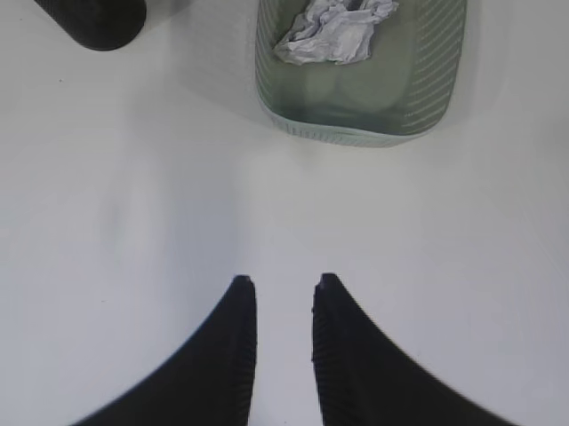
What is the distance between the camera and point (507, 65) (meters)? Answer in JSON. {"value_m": 0.419}
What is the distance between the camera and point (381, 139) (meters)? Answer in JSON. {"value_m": 0.328}
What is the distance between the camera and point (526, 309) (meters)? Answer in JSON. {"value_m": 0.394}
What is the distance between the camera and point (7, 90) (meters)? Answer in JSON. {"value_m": 0.412}
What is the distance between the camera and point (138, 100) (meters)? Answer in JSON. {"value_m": 0.412}
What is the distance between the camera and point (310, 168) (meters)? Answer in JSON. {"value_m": 0.407}
